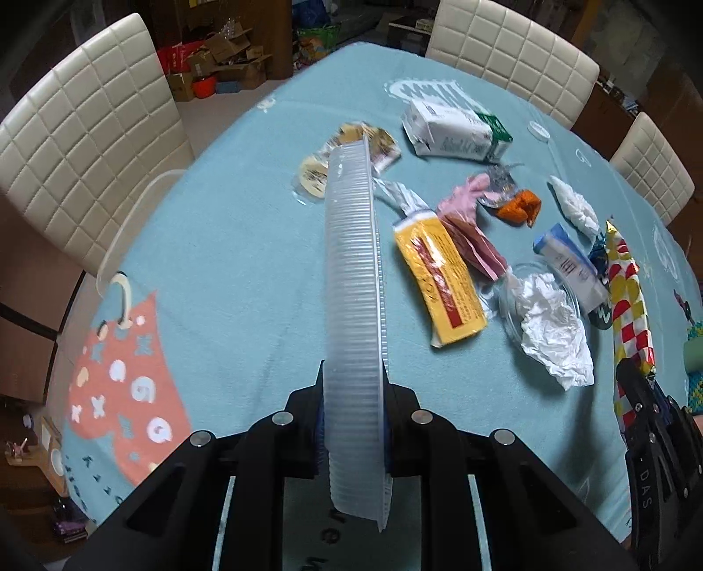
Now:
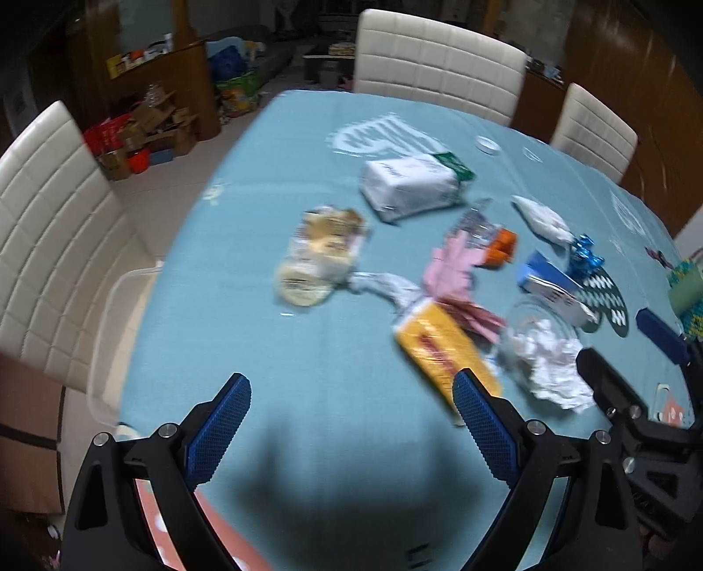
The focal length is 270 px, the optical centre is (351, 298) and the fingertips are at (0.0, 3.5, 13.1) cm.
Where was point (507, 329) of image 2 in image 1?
[506, 270]
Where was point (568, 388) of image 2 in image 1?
[560, 354]
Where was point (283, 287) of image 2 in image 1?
[304, 177]
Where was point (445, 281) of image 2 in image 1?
[455, 204]
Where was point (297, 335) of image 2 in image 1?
[303, 217]
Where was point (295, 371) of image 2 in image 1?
[290, 245]
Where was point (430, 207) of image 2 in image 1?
[463, 156]
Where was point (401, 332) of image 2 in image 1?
[399, 232]
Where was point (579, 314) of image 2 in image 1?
[591, 296]
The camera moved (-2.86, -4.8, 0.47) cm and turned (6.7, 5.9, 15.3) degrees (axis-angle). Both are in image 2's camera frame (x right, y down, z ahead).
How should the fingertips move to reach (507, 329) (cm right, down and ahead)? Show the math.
Same point in image 1: (506, 270)
Lens distortion: too large to triangulate
Estimated depth ≈ 19.6 cm
Right of the camera ≈ 12.8 cm
Down from the camera ≈ 2.5 cm
From the fingertips = (right, down, depth) − fingertips = (12.8, 2.5, 19.6) − (0.0, 3.5, 13.1) = (12.8, -1.0, 6.5) cm
Between the fingers? no
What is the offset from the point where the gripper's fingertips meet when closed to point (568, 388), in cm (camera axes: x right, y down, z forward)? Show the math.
Same point in image 1: (560, 354)
Lens distortion: too large to triangulate
Estimated depth ≈ 14.3 cm
Right of the camera ≈ 15.9 cm
Down from the camera ≈ 6.6 cm
From the fingertips = (right, down, depth) − fingertips = (15.9, 6.6, 14.3) − (0.0, 3.5, 13.1) = (15.9, 3.1, 1.2) cm
Between the fingers? no
